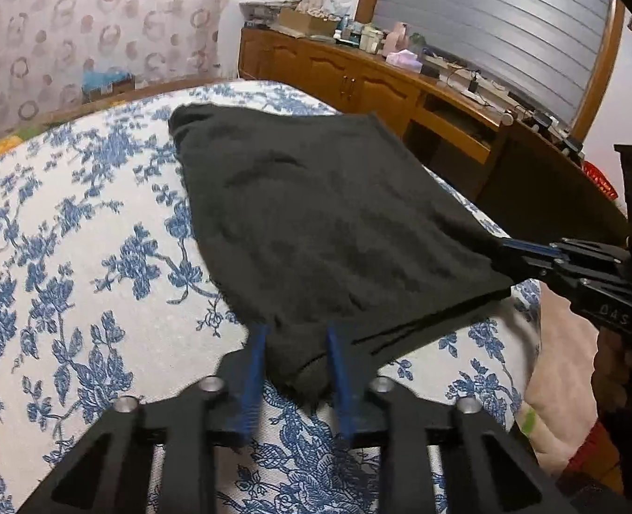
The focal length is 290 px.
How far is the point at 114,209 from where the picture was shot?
0.16 meters

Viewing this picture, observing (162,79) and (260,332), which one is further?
(162,79)

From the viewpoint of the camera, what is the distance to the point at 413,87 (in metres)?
1.06

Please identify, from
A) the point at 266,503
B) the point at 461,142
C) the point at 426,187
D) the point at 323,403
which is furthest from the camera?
the point at 461,142

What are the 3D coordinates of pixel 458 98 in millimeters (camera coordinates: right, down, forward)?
(624, -678, 1006)

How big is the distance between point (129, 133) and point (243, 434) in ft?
0.97

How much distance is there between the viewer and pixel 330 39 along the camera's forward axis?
1373 mm

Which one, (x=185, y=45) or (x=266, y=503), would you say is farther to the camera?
(x=185, y=45)

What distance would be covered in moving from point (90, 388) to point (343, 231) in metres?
0.16

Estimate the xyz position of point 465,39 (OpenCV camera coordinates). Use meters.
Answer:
(0.853, -1.195, 1.095)

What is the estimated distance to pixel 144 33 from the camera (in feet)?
3.89

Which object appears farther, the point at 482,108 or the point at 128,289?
the point at 482,108

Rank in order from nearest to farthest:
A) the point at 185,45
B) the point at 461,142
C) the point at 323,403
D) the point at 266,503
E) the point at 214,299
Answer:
the point at 266,503 → the point at 323,403 → the point at 214,299 → the point at 461,142 → the point at 185,45

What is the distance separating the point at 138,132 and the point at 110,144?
3.3 centimetres

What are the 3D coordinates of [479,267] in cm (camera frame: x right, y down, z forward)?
(11.7, 0.7, 18.4)

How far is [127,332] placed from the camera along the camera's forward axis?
0.379 feet

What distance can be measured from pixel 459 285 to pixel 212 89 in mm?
375

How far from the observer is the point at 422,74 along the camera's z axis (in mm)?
1210

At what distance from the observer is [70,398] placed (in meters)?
0.08

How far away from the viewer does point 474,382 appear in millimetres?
139

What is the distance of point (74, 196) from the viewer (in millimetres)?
163

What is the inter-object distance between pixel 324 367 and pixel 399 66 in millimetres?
1495

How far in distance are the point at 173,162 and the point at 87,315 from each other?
5.75 inches
